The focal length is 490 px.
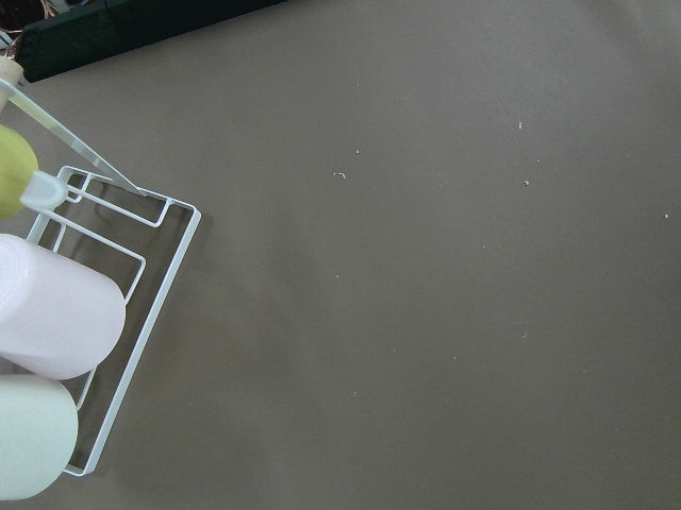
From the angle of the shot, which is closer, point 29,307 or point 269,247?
point 29,307

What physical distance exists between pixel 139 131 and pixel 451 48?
11.96 inches

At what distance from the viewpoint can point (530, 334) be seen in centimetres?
39.8

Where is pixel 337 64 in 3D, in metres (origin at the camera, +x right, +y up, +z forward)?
(-0.003, 0.184, 0.470)

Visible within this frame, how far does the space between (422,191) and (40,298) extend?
29.8 cm

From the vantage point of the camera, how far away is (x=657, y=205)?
0.419 metres

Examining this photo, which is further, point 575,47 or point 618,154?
point 575,47

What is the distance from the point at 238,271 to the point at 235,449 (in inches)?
5.67

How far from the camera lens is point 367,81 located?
464 millimetres

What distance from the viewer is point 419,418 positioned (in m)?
0.387

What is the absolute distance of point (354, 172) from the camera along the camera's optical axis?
441mm

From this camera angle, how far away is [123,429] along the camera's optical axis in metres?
0.396

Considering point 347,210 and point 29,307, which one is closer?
point 29,307

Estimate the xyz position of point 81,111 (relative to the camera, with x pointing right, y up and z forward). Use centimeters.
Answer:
(-24.9, 14.1, 47.4)

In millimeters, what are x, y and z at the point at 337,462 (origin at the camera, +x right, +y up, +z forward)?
(-2, -158, 382)

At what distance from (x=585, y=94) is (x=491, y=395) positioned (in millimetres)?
284

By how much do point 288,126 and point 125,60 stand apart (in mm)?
182

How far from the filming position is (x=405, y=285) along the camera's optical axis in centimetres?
41.3

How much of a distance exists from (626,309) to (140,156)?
44.1cm

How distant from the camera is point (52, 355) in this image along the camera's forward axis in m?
0.294

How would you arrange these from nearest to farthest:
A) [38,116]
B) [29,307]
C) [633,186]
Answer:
[29,307], [38,116], [633,186]

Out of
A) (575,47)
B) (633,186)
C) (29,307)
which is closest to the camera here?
(29,307)

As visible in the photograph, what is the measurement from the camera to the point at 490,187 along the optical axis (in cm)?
43.1
